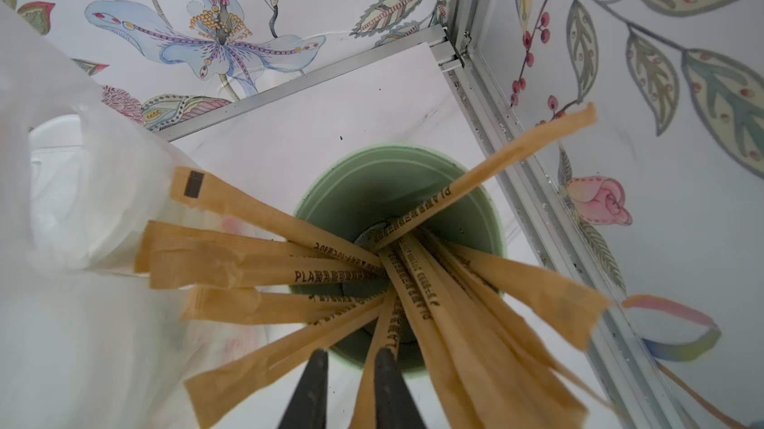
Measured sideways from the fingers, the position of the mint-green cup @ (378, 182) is 2 cm to the right.
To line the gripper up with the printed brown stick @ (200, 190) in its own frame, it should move 6 cm to the left and 4 cm up.
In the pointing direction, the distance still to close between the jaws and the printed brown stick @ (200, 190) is 4 cm.
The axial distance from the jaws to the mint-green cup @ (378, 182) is 12 cm.
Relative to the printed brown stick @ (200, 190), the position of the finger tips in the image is lower.
